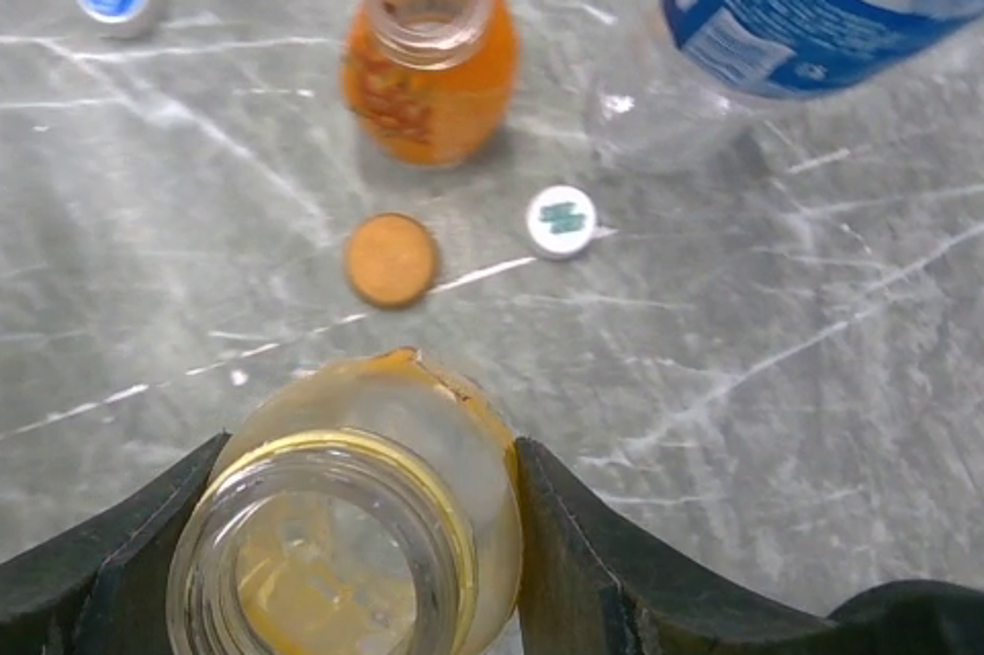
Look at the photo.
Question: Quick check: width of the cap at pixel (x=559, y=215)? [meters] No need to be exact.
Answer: 0.03m

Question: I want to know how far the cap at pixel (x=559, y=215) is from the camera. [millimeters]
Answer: 336mm

